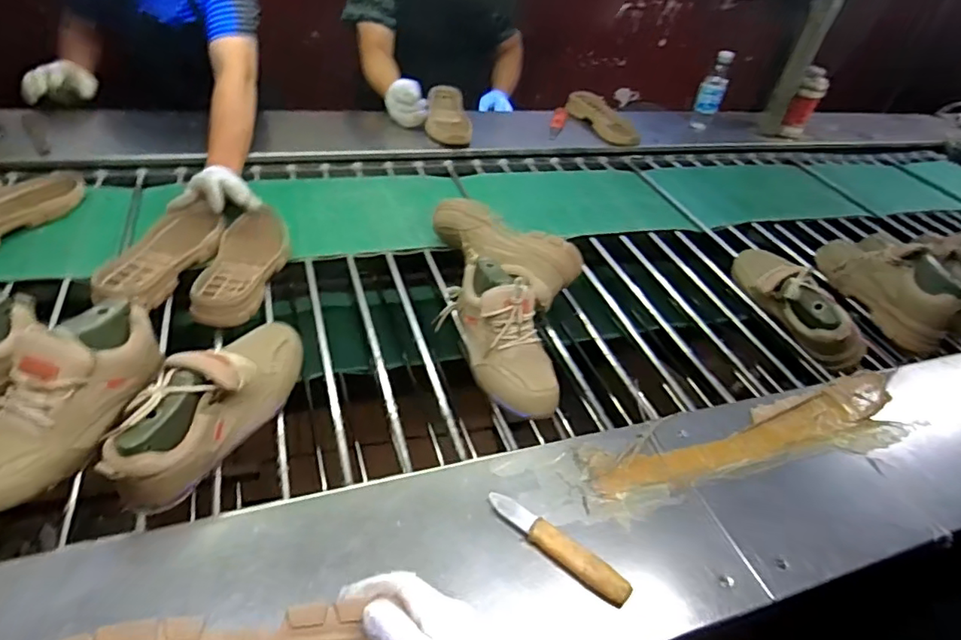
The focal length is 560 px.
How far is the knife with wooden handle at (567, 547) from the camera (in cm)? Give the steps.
Edge pixels: (490, 492), (627, 601)
True span across the view ≈ 17.9 cm
Span in the image = sqrt((627 - 490)^2 + (601 - 492)^2) = 175 px
Depth = focal length * true span / span in the image = 560 * 17.9 / 175 = 57.3 cm
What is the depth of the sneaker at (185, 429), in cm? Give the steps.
Edge pixels: (116, 491), (294, 329)
True span across the view ≈ 27.2 cm
Span in the image = sqrt((294 - 116)^2 + (491 - 329)^2) = 241 px
Depth = focal length * true span / span in the image = 560 * 27.2 / 241 = 63.2 cm
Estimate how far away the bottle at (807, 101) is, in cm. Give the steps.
Edge pixels: (823, 67), (787, 137)
True span across the view ≈ 22.9 cm
Span in the image = sqrt((823 - 787)^2 + (137 - 67)^2) = 79 px
Depth = focal length * true span / span in the image = 560 * 22.9 / 79 = 162.3 cm
